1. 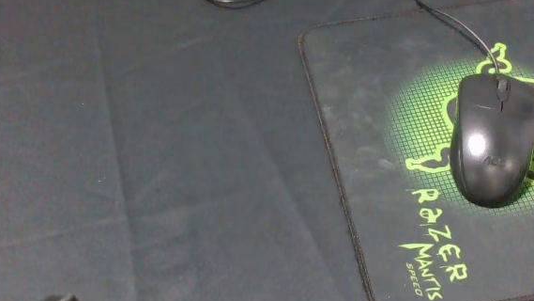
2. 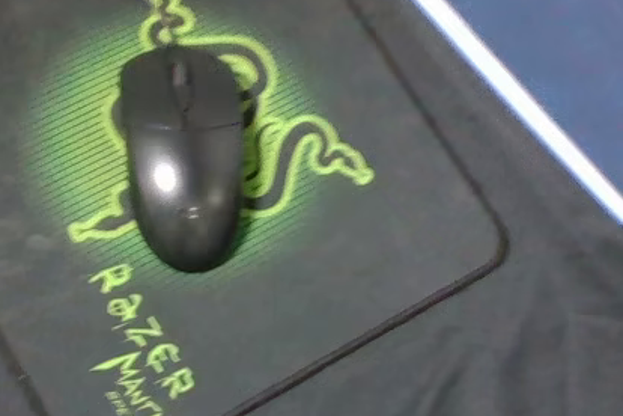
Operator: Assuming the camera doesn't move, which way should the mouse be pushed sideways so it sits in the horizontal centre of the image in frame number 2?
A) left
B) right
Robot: B
